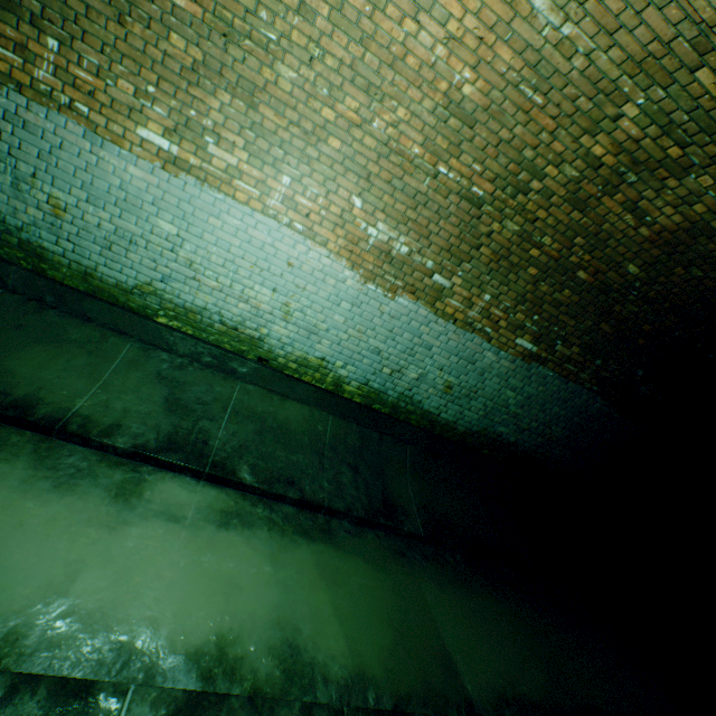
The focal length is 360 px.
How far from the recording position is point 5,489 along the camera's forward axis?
2496mm

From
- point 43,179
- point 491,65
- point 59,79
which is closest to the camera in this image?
point 491,65

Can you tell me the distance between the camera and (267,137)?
3596mm

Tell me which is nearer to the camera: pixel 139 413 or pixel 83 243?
pixel 139 413

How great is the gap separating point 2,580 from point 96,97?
12.8 feet

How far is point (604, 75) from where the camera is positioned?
111 inches

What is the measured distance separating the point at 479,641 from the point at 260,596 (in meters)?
2.17

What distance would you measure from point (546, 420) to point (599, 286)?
7.16 feet

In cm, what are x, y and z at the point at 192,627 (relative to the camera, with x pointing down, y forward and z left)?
(175, 233, 107)

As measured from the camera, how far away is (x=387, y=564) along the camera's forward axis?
3.64 meters

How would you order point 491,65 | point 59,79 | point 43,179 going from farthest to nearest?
point 43,179, point 59,79, point 491,65

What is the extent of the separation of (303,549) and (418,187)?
3.86 meters

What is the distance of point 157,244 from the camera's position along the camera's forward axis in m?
3.89

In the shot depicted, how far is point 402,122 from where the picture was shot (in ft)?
11.5

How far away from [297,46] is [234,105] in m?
0.78

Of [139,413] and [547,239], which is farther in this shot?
[547,239]

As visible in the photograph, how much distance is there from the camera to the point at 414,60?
310 cm

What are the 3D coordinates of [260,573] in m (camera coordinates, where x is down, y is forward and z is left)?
(1.73, 2.88, 0.79)

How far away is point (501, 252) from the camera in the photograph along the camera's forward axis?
4.36 meters

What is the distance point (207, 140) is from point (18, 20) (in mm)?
1630

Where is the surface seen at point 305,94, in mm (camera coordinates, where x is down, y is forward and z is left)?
(-2495, 3391, 493)

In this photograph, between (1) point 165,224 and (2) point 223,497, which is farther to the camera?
(1) point 165,224

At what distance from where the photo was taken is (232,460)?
3.65 m
